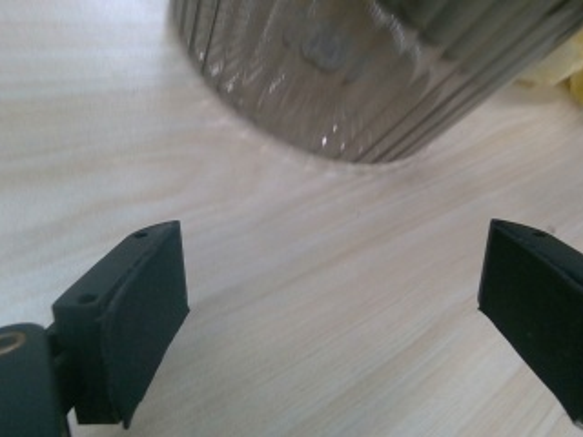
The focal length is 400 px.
How far off is the surface at (347,30) from whoever took this picture, in cm? Answer in JSON.
Answer:
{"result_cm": 13.1}
Depth to the surface at (496,132), please. I need it in cm. Answer in JSON.
Answer:
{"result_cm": 27.7}
camera to the surface at (261,55) longer than camera to the surface at (425,46)? Answer in JSON.
Answer:
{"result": true}
Could you tell me how far apart the surface at (261,55) and the surface at (496,132) really are, in cm? Answer in JSON.
Answer:
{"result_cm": 20.0}
which of the surface at (223,161) and the surface at (143,263) does the camera see from farther away
Answer in JSON.
Answer:
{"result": "surface at (223,161)"}
From where this photo was taken, how far away is the surface at (204,115), in cm? Answer in JSON.
Answer:
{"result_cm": 17.6}
What's the 3D distance the surface at (204,115) to the surface at (425,46), in cm? Answer in JSON.
Answer:
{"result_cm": 9.6}
